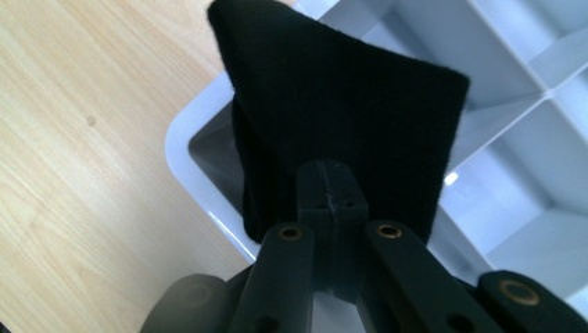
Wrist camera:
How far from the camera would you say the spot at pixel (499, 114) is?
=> 5.3 inches.
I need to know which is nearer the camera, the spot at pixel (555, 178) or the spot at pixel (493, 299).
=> The spot at pixel (493, 299).
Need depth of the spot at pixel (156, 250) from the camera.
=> 7.7 inches.
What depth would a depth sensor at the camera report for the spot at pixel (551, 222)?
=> 6.4 inches.
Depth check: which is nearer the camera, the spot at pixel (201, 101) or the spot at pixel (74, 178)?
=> The spot at pixel (201, 101).
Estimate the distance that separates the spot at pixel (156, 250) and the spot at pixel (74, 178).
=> 2.8 inches.
